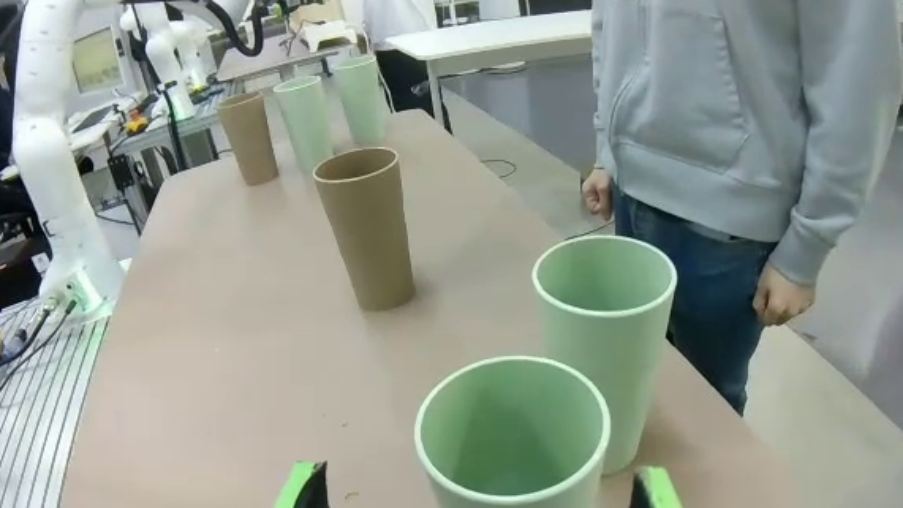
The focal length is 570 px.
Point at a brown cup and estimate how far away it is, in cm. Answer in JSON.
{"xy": [358, 181], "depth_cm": 51.6}
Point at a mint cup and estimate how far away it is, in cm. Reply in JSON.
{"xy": [513, 429], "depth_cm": 30.0}
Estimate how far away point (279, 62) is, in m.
2.220
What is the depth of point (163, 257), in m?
0.820
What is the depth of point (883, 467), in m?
1.189
